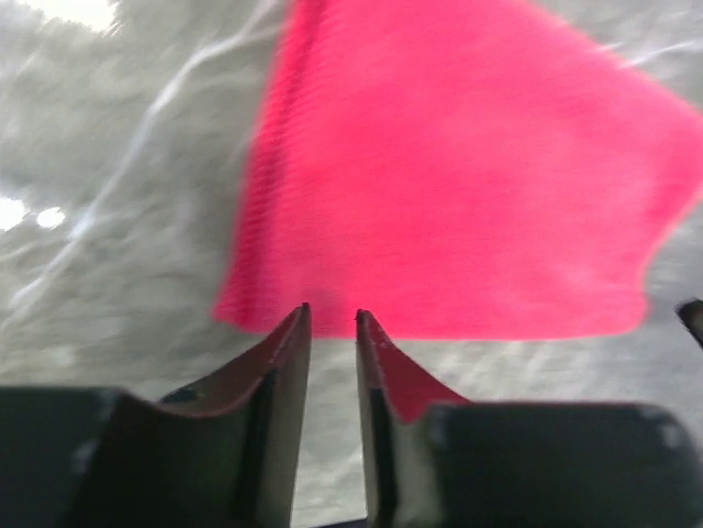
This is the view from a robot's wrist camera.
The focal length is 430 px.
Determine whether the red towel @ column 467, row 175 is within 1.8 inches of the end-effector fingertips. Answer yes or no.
no
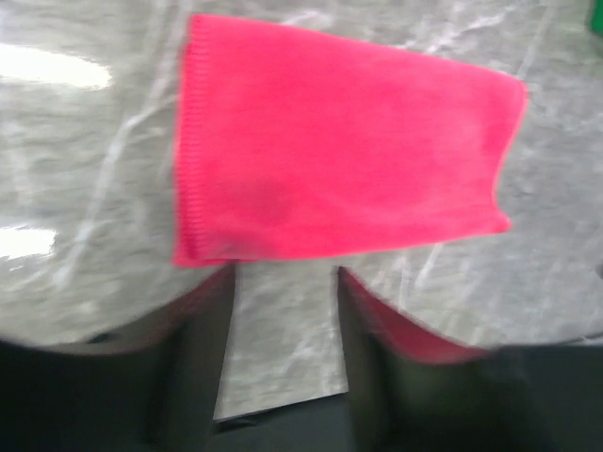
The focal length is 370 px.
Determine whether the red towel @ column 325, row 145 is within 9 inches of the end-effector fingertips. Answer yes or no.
yes
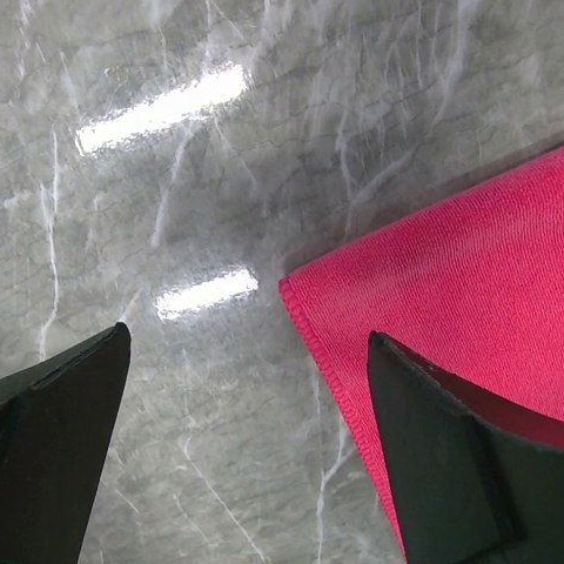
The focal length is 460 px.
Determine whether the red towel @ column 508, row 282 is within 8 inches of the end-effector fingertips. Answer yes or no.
yes
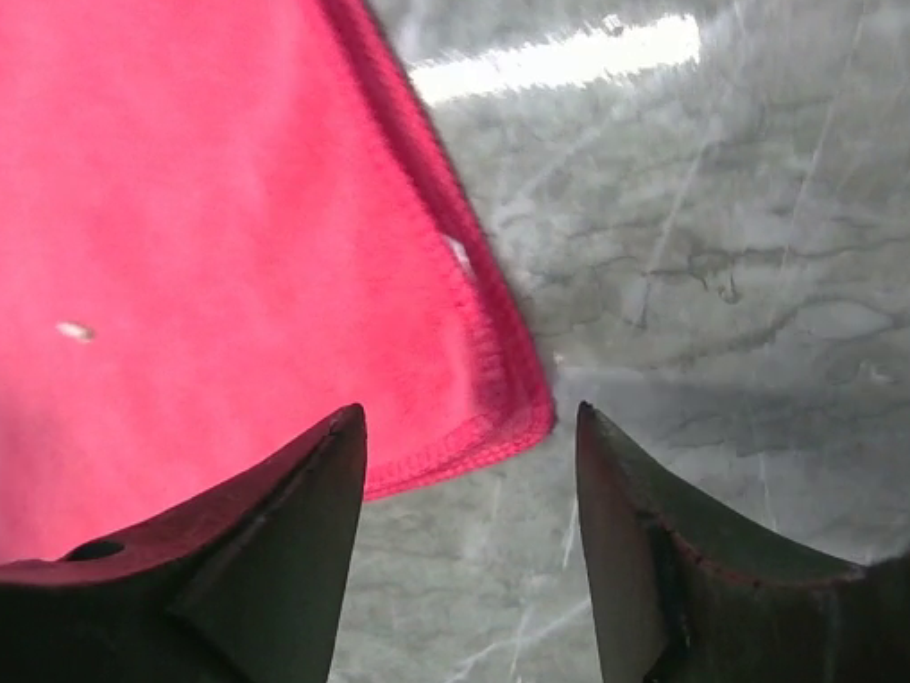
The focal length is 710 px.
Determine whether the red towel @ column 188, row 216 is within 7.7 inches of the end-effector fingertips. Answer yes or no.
yes
